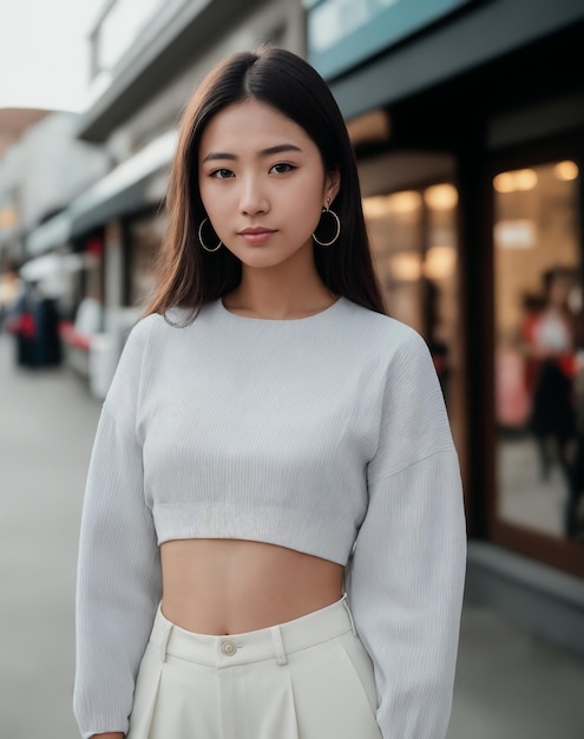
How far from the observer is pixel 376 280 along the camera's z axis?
5.55ft

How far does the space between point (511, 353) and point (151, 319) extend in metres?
4.08

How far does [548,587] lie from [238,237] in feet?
12.1

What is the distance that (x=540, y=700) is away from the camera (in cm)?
388

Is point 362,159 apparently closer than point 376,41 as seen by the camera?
No

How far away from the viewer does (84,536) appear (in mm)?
1568

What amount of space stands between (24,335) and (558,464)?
1592 centimetres

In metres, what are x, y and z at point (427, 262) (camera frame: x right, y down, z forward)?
(0.89, -0.70, 6.02)

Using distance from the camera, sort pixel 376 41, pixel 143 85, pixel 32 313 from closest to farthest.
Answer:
pixel 376 41 → pixel 143 85 → pixel 32 313

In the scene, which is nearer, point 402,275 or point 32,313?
point 402,275

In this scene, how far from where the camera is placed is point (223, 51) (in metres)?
10.5

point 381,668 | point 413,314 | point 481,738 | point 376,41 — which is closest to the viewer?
point 381,668

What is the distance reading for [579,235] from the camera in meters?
4.77

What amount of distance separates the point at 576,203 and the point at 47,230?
20.8 metres

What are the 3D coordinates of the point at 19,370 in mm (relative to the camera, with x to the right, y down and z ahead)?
(-5810, 13, 19609)

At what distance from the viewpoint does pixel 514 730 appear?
361 cm

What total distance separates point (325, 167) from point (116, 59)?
18086 millimetres

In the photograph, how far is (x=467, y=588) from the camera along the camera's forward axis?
5277 mm

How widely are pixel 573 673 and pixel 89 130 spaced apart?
55.1ft

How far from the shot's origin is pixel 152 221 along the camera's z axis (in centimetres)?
1492

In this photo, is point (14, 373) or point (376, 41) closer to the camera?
point (376, 41)

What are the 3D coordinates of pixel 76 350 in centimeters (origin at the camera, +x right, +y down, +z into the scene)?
(-442, -40, 1881)

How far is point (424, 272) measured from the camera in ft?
19.9
